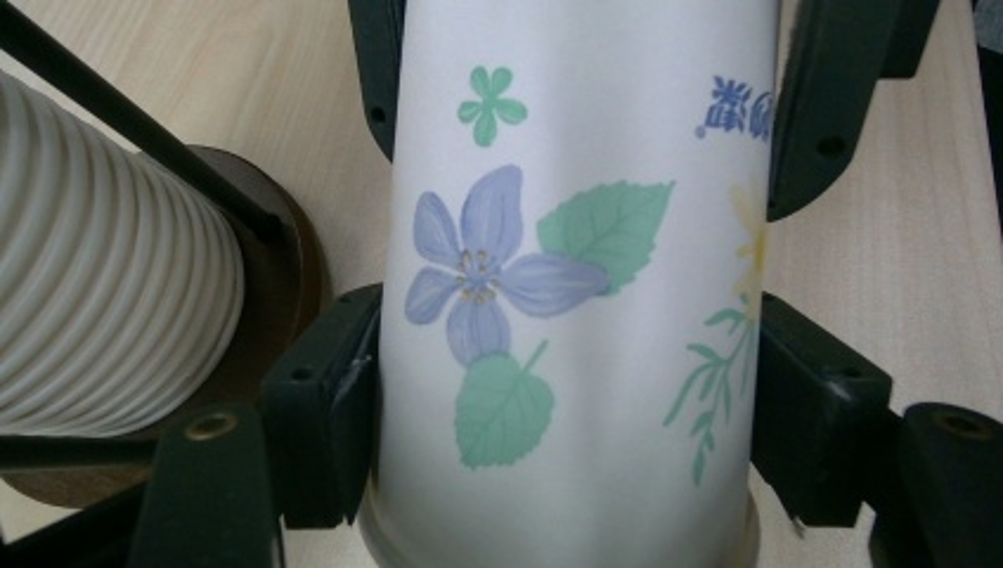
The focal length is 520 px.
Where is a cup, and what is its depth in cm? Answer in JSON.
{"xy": [568, 337], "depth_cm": 5.1}
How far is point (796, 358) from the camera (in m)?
0.064
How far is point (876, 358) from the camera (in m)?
0.127
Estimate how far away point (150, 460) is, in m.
0.124
